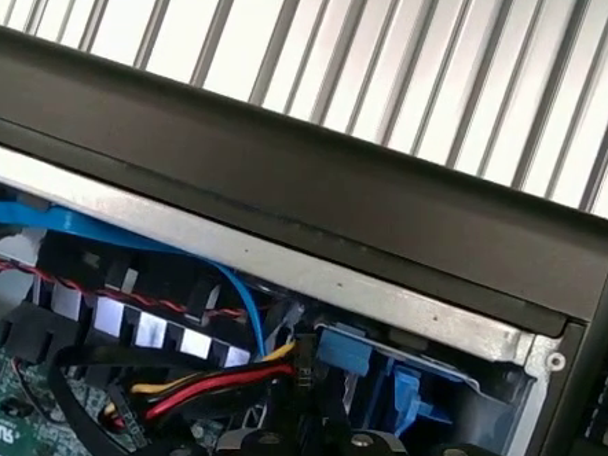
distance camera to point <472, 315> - 15.2 cm.
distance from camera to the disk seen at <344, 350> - 16.5 cm.
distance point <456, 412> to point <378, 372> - 3.1 cm.
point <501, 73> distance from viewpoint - 33.4 cm.
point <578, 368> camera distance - 31.6 cm.
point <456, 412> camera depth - 19.9 cm.
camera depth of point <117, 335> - 23.2 cm.
